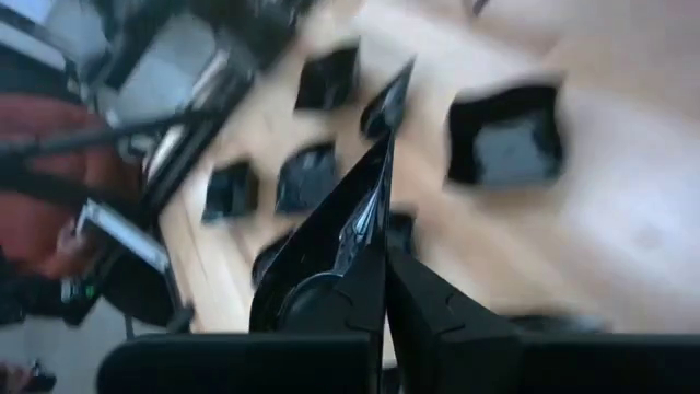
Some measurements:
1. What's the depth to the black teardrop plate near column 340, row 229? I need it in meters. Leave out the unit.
0.103
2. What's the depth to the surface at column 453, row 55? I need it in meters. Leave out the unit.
0.379
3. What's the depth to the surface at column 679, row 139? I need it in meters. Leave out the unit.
0.241
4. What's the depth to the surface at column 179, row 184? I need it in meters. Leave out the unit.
0.654
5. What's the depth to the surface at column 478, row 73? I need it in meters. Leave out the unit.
0.353
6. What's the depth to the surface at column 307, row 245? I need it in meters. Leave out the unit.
0.107
